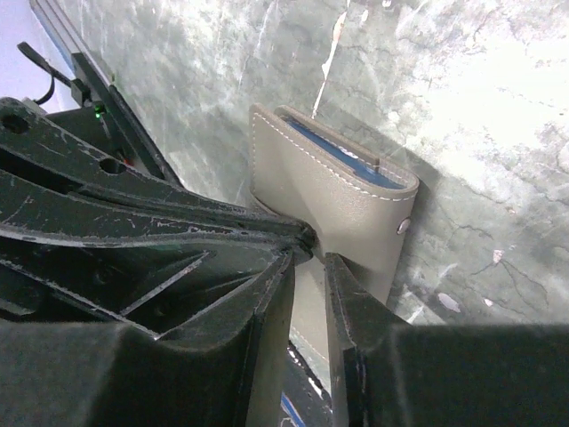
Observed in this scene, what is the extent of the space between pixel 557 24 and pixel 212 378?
0.094 metres

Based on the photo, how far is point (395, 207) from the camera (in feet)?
0.383

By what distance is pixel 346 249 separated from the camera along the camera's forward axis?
13.9 centimetres

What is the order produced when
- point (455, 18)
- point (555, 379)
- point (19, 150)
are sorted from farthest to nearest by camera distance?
point (19, 150), point (455, 18), point (555, 379)

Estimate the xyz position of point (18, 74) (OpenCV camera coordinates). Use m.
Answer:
(-0.388, -0.204, 0.599)

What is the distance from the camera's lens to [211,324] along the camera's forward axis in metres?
0.080

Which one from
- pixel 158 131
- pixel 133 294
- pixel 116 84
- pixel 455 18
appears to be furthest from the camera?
pixel 116 84

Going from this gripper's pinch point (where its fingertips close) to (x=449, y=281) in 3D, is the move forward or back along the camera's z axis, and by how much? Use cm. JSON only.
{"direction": "back", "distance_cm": 2.5}

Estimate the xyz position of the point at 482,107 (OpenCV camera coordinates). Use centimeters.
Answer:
(5.1, -2.7, 9.5)

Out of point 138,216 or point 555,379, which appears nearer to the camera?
point 555,379

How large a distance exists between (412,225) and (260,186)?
71 mm

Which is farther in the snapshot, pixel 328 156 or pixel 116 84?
pixel 116 84

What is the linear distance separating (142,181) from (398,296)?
107 millimetres

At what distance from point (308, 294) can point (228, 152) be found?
9.7cm

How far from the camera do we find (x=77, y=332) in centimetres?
3.5

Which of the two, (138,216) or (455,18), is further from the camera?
(138,216)

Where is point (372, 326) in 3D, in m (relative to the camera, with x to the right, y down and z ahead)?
(0.018, 0.023, 0.076)

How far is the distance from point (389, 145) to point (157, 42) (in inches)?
7.58

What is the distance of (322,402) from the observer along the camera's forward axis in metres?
0.243

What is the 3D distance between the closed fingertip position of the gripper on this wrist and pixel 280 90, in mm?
72

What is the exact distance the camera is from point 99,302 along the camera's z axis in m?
0.155

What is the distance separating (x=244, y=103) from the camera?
0.192m

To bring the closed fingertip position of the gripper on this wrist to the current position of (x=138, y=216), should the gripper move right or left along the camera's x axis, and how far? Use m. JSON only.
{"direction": "left", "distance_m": 0.060}

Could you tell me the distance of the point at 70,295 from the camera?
0.149 m

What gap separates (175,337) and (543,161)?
9.0 cm

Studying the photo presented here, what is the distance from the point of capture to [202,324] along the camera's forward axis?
0.080 meters

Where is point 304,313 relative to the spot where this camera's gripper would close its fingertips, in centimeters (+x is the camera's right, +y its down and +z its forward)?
(0.1, 3.1, 4.2)
